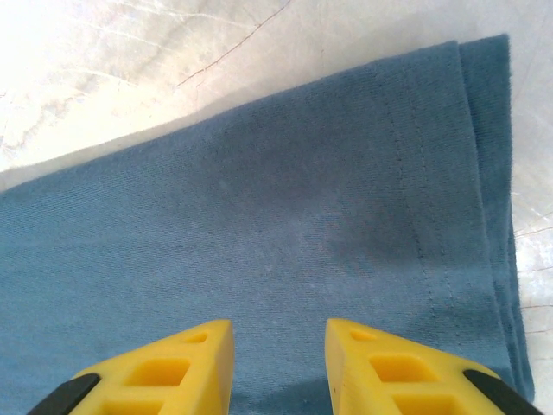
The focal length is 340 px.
As for the surface at column 519, row 15 and the t-shirt at pixel column 285, row 225, the farther away is the t-shirt at pixel column 285, row 225.
As for the surface at column 224, row 229 and the surface at column 243, row 399, the farther away is the surface at column 243, row 399.
The 3D distance between the surface at column 201, row 231 and the t-shirt at pixel column 285, row 225 comes to 0.030 m.
In camera coordinates, the surface at column 551, row 227 has a depth of 0.098 m.
Between the surface at column 519, row 15 and the surface at column 551, row 227, the distance is 0.059 m.
Going straight from the surface at column 224, row 229 to the surface at column 182, row 202 covers 0.017 m.
The surface at column 201, row 231 sits 0.121 m from the camera.
The actual distance between the surface at column 288, row 233 and the surface at column 243, row 399 is close to 0.081 m.
